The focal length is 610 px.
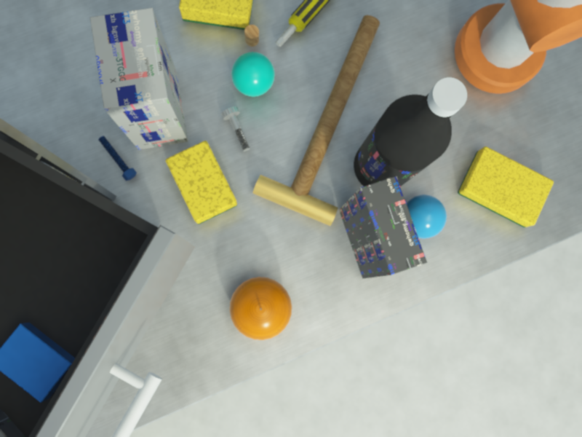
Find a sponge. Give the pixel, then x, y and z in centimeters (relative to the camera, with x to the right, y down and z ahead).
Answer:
(505, 187), at (28.1, -4.0, 80.1)

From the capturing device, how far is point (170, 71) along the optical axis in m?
0.732

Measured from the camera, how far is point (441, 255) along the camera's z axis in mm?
817

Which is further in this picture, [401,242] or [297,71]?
[297,71]

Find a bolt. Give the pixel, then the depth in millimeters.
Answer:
[118,159], 798 millimeters

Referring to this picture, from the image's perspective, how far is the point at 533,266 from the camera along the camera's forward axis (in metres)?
1.497

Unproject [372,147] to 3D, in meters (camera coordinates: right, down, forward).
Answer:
(0.092, -0.080, 0.692)

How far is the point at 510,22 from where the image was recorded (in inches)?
28.57

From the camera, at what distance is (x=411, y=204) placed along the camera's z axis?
0.779 meters

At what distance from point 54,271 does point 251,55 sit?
39.5cm

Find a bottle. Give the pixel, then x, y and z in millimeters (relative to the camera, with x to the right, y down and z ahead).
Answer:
[409, 134], at (117, -83, 604)

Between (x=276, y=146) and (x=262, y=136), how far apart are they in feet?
0.074

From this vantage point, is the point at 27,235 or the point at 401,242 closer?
the point at 27,235

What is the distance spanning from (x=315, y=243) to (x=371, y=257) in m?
0.123

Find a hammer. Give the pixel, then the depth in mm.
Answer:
(322, 136), 802 mm

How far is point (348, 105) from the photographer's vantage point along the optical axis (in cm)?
83.5

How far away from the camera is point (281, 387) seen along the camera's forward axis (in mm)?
1433

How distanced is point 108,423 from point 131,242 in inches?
13.96

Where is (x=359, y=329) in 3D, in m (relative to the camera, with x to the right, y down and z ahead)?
(0.089, 0.145, 0.800)

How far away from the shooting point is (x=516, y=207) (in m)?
0.799

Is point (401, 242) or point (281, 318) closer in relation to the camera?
point (401, 242)
